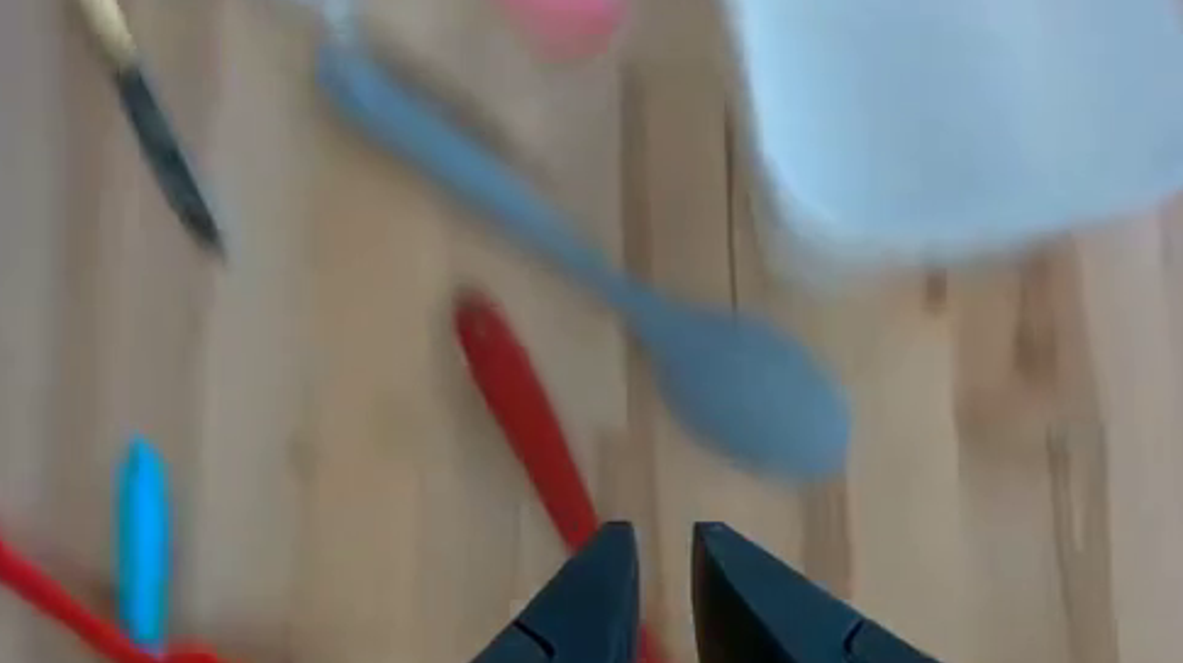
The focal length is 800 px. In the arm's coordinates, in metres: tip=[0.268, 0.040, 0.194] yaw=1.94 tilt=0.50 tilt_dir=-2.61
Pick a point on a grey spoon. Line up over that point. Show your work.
Grey spoon: pixel (754, 393)
Going straight down, the gripper lands at: (678, 543)
Error right in the image ≈ 0.031 m
Error up in the image ≈ 0.060 m
Image right, in the arm's axes = (cos(yaw), sin(yaw)) = (cos(1.94), sin(1.94)) = (-0.361, 0.933)
Image up, in the arm's axes = (-sin(yaw), cos(yaw)) = (-0.933, -0.361)
Move = error right * image right + error up * image up = 0.031 * (-0.361, 0.933) + 0.060 * (-0.933, -0.361) = (-0.067, 0.007) m
Goal = tip + move = (0.268, 0.040) + (-0.067, 0.007) = (0.201, 0.047) m
Length of the move = sqrt((-0.067)^2 + 0.007^2) = 0.067 m
Already lined up (within 0.02 m)? 0.067 >= 0.02, so no
